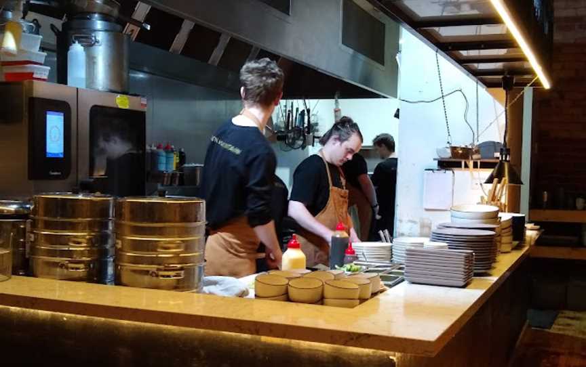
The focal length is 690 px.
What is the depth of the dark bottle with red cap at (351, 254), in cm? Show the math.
Endpoints: (351, 242), (349, 263)
Physical size ≈ 8.7 cm
Size in pixels = √((351 - 349)² + (263 - 242)²) = 21 px
Depth = focal length · physical size / size in pixels = 690 · 8.7 / 21 = 285.9 cm
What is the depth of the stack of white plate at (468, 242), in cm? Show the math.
Endpoints: (430, 240), (497, 243)
Physical size ≈ 28.9 cm
Size in pixels = √((497 - 430)² + (243 - 240)²) = 67 px
Depth = focal length · physical size / size in pixels = 690 · 28.9 / 67 = 297.6 cm
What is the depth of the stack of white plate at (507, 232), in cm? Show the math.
Endpoints: (506, 213), (506, 252)
Physical size ≈ 23.0 cm
Size in pixels = 252 - 213 = 39 px
Depth = focal length · physical size / size in pixels = 690 · 23.0 / 39 = 406.9 cm
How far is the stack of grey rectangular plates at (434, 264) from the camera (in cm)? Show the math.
Endpoints: (404, 263), (474, 269)
Physical size ≈ 25.2 cm
Size in pixels = √((474 - 404)² + (269 - 263)²) = 70 px
Depth = focal length · physical size / size in pixels = 690 · 25.2 / 70 = 248.4 cm
